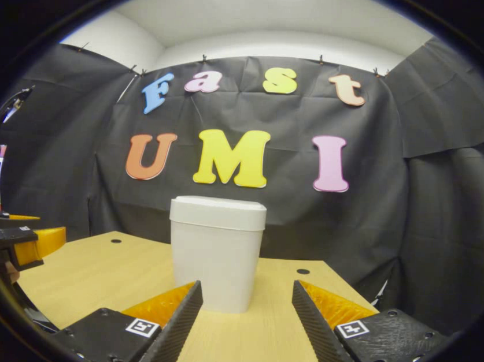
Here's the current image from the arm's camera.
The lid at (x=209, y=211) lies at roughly 34.1 centimetres from the camera.
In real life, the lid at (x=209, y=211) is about 19.0 centimetres long.
